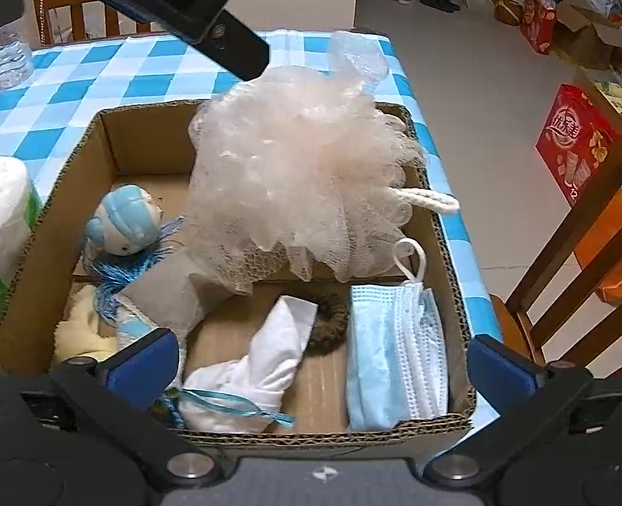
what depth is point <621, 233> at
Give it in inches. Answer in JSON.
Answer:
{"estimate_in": 19}
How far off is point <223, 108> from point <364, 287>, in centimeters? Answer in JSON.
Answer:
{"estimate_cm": 14}
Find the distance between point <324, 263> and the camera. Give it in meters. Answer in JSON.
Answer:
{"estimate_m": 0.25}
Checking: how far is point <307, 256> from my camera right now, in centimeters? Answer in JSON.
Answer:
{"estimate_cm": 25}
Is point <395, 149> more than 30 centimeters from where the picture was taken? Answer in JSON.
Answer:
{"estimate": false}
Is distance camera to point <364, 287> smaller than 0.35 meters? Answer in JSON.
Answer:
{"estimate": true}
